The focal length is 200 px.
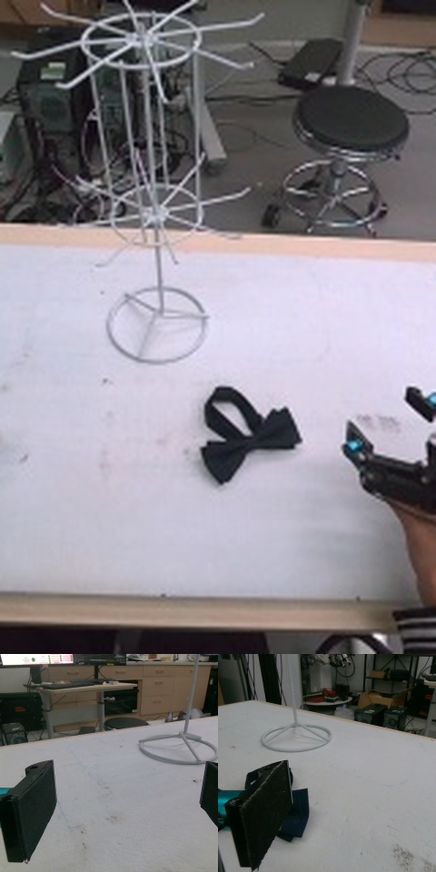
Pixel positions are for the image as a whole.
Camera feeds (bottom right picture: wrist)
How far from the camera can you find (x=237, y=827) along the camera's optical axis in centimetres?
6.5

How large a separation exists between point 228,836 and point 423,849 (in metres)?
0.182

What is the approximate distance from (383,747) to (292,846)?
247mm

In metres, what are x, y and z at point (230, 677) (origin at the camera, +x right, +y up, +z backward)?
(-1.043, 0.927, -2.278)

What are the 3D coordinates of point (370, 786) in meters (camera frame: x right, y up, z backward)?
(0.059, -0.031, -0.257)

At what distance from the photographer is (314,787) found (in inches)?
10.22

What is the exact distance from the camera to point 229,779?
28.3cm

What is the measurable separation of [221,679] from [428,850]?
8.985ft

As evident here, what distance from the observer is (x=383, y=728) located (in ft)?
1.455

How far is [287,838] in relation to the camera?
0.622ft

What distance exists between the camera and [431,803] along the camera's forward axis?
22.1 cm

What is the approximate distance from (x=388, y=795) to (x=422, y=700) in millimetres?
2654

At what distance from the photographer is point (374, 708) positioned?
1.720 meters

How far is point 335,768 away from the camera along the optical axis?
298mm

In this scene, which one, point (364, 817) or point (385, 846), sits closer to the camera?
point (385, 846)

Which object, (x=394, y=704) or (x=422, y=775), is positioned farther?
(x=394, y=704)

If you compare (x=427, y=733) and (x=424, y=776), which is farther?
(x=427, y=733)

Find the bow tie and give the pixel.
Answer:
(296, 811)
